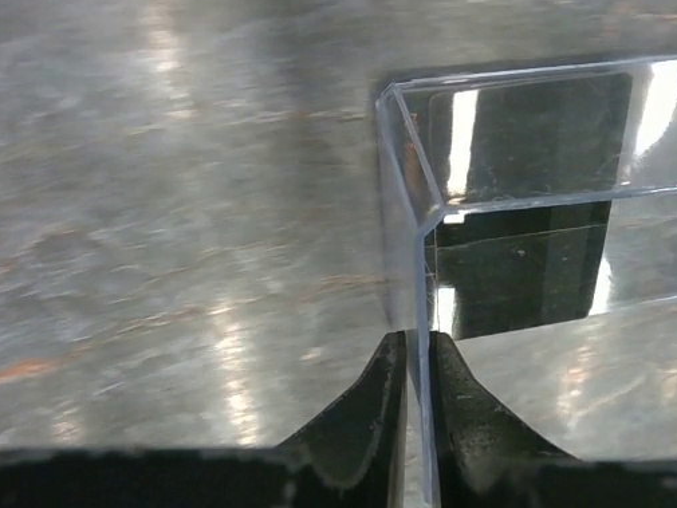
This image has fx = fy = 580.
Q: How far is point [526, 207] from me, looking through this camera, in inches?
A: 6.5
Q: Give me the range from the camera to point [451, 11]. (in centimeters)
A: 13.7
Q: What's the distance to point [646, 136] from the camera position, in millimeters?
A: 158
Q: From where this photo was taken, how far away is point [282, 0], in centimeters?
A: 13.4
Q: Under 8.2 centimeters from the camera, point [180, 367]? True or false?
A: false
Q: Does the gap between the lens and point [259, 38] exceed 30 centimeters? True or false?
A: false
